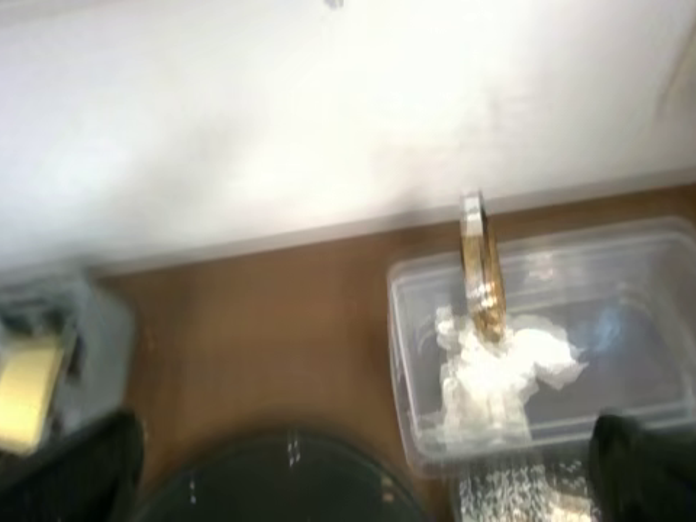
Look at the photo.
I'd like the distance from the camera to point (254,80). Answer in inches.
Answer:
Roughly 18.6 in.
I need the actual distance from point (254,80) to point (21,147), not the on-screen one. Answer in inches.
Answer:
Roughly 10.8 in.
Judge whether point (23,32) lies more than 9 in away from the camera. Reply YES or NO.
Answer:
YES.
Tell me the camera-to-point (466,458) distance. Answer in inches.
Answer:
Roughly 18.7 in.
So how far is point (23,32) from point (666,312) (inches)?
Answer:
Roughly 27.7 in.
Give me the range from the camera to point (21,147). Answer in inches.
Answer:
Roughly 20.5 in.
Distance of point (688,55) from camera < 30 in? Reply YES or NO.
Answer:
YES.
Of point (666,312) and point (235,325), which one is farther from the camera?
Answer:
Point (235,325).
